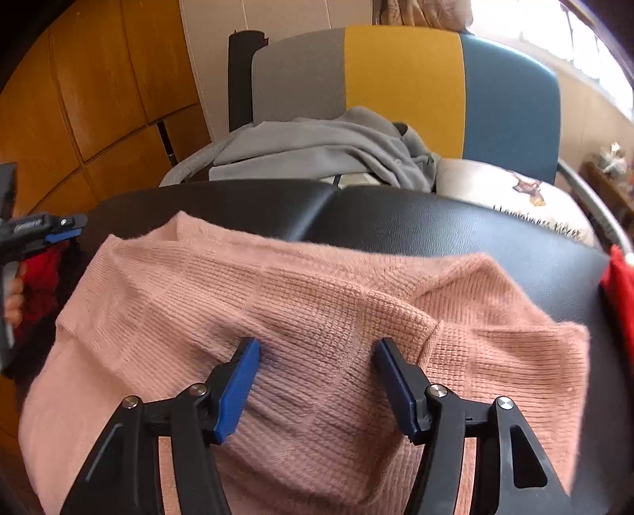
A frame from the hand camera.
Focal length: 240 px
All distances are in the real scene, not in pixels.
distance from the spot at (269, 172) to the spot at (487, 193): 507 mm
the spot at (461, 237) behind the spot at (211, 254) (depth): 41 mm
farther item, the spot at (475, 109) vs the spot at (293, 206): the spot at (475, 109)
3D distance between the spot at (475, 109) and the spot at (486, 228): 578 mm
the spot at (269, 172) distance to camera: 544 mm
